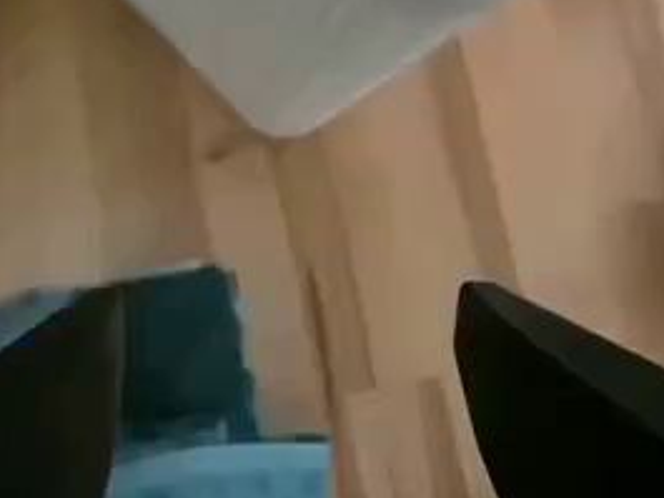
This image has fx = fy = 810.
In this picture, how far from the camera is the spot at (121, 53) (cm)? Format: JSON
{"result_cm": 34.1}
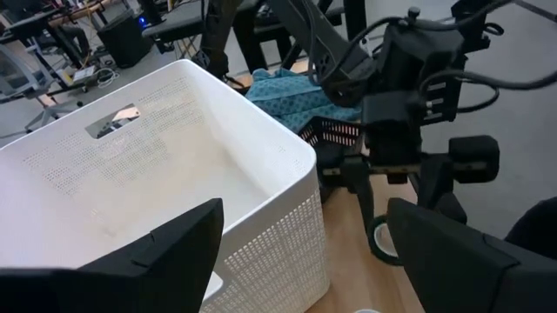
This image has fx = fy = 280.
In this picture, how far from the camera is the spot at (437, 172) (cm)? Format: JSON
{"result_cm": 27.6}
